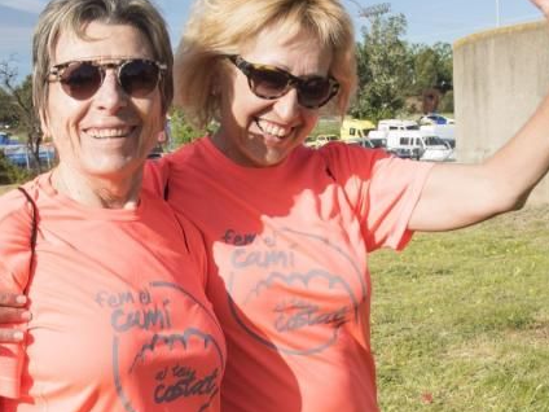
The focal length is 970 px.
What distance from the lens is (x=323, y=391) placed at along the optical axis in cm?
218

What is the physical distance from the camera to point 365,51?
58177 millimetres

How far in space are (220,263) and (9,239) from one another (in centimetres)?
57

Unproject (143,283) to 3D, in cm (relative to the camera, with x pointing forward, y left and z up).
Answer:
(182, 25, -14)

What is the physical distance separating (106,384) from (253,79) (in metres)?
0.87

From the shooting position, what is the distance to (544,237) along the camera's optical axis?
515 inches

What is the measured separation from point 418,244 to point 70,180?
37.6 ft

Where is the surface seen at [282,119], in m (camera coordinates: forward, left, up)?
(2.27, -0.02, 0.20)

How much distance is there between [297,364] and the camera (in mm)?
2175

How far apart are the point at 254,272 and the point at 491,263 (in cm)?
910

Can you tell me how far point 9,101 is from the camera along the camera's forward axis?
38.6 metres

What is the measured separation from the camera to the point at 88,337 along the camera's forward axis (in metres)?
1.70

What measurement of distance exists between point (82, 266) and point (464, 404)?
4315 millimetres

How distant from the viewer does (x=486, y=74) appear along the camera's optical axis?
59.5 feet

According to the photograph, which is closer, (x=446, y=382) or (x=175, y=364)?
(x=175, y=364)

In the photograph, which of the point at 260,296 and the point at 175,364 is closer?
the point at 175,364

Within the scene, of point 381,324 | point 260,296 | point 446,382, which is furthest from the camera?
point 381,324

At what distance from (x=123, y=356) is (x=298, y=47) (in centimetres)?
92

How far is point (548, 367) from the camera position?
618cm

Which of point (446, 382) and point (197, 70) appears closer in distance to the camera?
point (197, 70)

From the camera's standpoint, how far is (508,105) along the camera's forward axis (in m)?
17.7

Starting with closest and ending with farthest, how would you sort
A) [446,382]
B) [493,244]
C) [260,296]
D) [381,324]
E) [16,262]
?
[16,262], [260,296], [446,382], [381,324], [493,244]

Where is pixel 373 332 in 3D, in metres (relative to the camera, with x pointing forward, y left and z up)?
(7.57, -0.77, -0.99)
